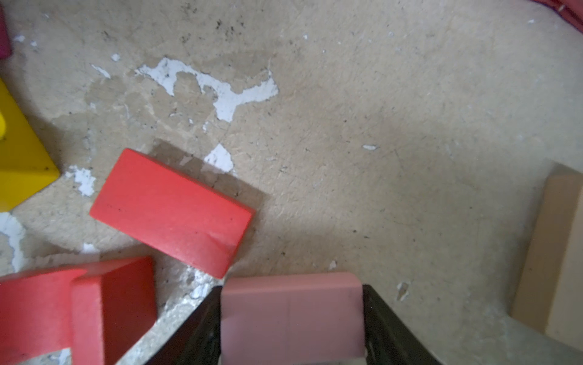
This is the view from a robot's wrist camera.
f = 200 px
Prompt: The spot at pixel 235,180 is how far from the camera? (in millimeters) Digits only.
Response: 102

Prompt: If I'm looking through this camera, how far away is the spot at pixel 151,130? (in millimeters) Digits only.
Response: 102

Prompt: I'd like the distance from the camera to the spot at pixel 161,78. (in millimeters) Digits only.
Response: 104

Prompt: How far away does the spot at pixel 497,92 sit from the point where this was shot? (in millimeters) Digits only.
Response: 115

